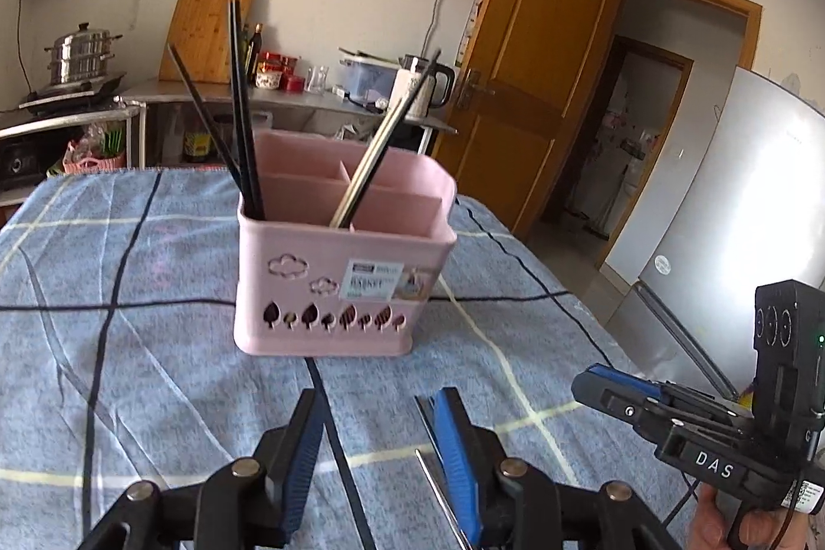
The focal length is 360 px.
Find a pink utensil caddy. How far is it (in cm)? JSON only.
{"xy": [318, 291], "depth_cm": 24.5}
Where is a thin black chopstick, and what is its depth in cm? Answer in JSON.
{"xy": [239, 81], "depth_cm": 16.3}
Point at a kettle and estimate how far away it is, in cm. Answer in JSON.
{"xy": [413, 65], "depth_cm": 107.4}
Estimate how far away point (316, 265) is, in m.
0.23
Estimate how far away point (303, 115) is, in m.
1.44
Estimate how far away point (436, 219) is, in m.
0.27
